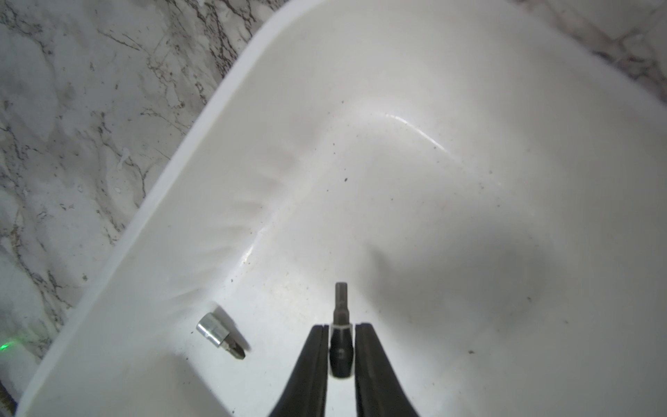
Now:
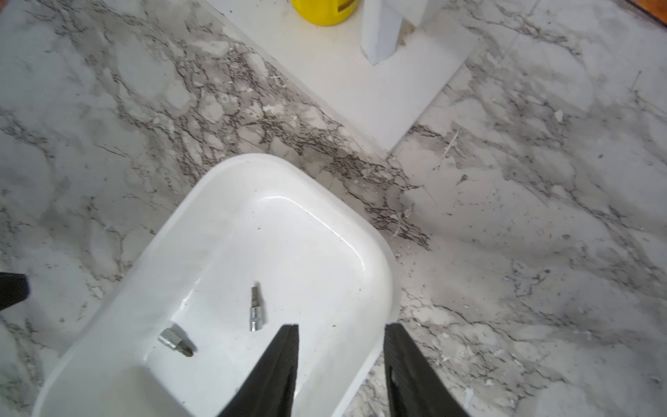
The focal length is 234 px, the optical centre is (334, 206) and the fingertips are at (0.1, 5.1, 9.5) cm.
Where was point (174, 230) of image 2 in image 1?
[201, 150]
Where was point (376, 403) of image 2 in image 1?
out of view
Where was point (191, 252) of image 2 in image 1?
[233, 200]
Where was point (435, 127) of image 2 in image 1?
out of view
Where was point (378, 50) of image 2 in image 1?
out of view
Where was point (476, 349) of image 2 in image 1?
out of view
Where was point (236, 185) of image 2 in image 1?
[309, 79]
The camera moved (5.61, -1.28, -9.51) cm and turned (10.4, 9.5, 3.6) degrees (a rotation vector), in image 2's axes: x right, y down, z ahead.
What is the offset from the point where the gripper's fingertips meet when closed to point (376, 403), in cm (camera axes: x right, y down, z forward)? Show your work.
Same point in image 1: out of view, so can't triangulate
Depth ≈ 20.1 cm
Right of the camera ≈ 3.6 cm
Down from the camera ≈ 15.8 cm
Offset = (right, down, depth) − fingertips = (3.6, 15.8, 20.1) − (0.1, 5.1, 9.5) = (3.5, 10.7, 10.6) cm
If I closed now, would that point be between the fingertips? no
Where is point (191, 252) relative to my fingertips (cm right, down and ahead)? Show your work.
Same point in image 1: (233, 200)
Lens distortion: small
With the camera's turn undone = (233, 200) rotated by (-10.4, -9.5, -3.6) degrees = (182, 253)
Shift in x = 182 − 191 = -9 px, too small to triangulate
Depth ≈ 20.5 cm
Right of the camera ≈ -12.6 cm
Down from the camera ≈ 3.7 cm
Offset = (right, down, depth) − fingertips = (-12.6, 3.7, 20.5) − (0.1, 5.1, 9.5) = (-12.7, -1.4, 11.0) cm
If I closed now, would that point be between the fingertips? no
